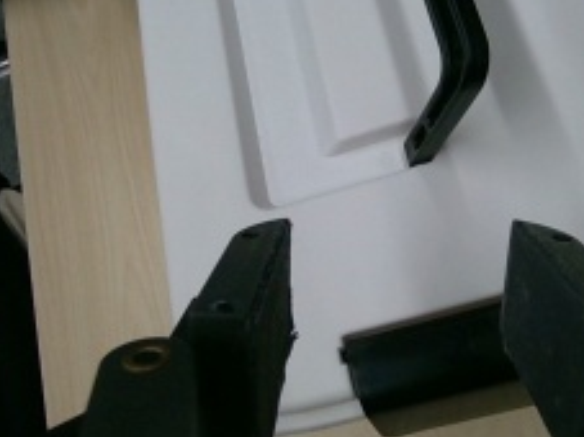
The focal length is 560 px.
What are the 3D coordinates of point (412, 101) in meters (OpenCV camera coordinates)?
(0.039, -0.037, 0.175)

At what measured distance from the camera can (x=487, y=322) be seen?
14.7 centimetres

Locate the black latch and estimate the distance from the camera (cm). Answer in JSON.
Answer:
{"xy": [430, 368], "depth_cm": 14.9}

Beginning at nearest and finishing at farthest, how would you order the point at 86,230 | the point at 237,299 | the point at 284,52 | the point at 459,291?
1. the point at 237,299
2. the point at 459,291
3. the point at 284,52
4. the point at 86,230

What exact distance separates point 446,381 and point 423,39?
0.11 m

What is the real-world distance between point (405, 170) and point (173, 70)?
0.312ft

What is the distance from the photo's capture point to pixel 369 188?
169mm

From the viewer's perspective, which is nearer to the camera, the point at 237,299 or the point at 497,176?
the point at 237,299

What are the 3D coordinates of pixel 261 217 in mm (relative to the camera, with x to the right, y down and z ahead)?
(-9, 0, 176)

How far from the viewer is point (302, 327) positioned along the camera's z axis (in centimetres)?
16.3

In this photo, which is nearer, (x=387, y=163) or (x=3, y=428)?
(x=387, y=163)

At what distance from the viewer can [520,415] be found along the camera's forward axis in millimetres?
267

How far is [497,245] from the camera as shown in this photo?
0.498ft

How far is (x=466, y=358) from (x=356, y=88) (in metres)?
0.09

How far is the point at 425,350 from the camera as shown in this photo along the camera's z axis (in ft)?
0.49

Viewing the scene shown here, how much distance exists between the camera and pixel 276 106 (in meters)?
0.20

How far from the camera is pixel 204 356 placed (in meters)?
0.07

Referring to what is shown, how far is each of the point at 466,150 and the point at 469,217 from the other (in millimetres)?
21
